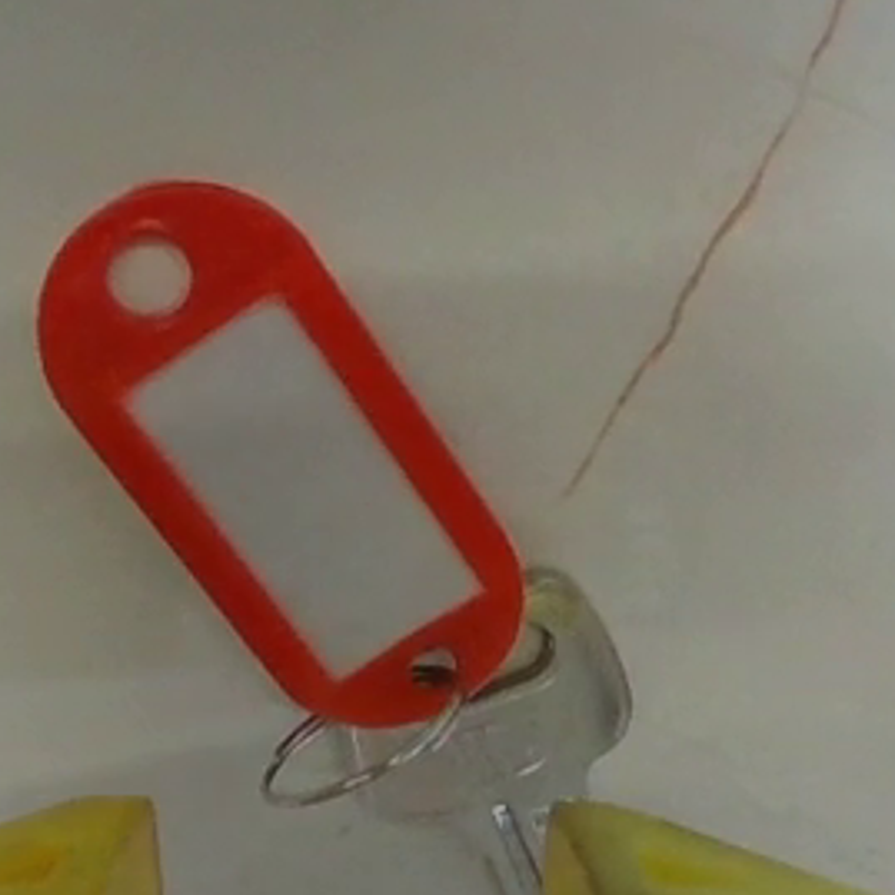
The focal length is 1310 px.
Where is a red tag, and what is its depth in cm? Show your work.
Location: (207, 360)
Edge pixels: (103, 208), (443, 697)
Span in the image = √((443 - 103)² + (697 - 208)²) = 596 px
Physical span ≈ 4.8 cm
Depth = focal length × physical span / span in the image = 1310 × 4.8 / 596 = 10.6 cm
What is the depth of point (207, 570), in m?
0.103
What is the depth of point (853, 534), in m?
0.109
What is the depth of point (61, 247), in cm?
9.5
